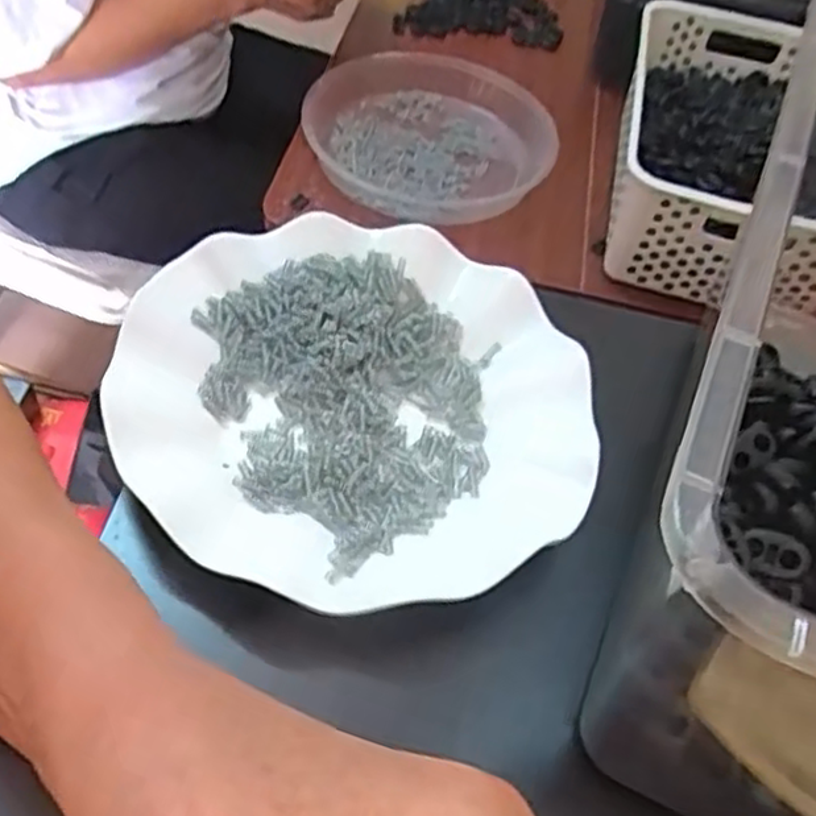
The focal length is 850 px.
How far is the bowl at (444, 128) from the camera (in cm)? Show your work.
Edges: (300, 120), (557, 158)
Real size ~ 25.0 cm
Size in pixels = sqrt((557 - 300)**2 + (158 - 120)**2) = 260 px
Depth = focal length * real size / size in pixels = 850 * 25.0 / 260 = 81.7 cm
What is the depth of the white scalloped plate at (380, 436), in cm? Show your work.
Edges: (100, 411), (592, 411)
Real size ~ 19.4 cm
Size in pixels = 592 - 100 = 492 px
Depth = focal length * real size / size in pixels = 850 * 19.4 / 492 = 33.5 cm
